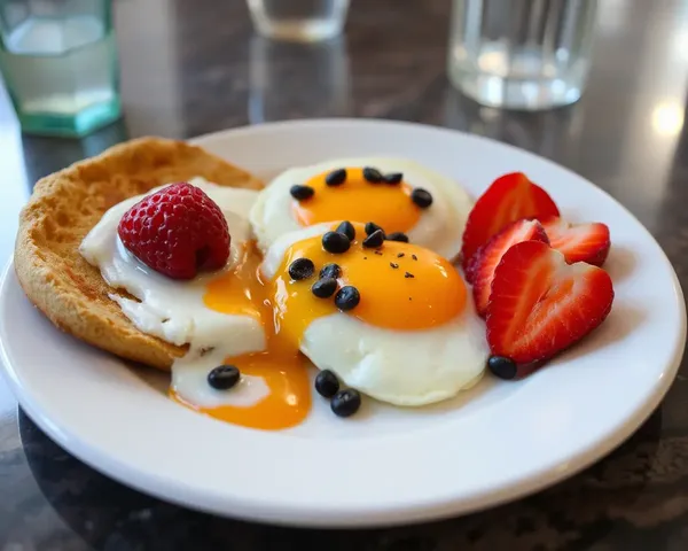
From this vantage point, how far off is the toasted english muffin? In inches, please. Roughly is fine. 16
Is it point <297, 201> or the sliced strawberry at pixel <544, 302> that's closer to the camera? sliced strawberry at pixel <544, 302>
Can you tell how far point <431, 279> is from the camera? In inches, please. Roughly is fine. 16
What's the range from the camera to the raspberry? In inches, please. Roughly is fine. 15
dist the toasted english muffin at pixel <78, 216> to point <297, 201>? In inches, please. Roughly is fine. 3
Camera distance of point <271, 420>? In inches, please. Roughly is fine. 14
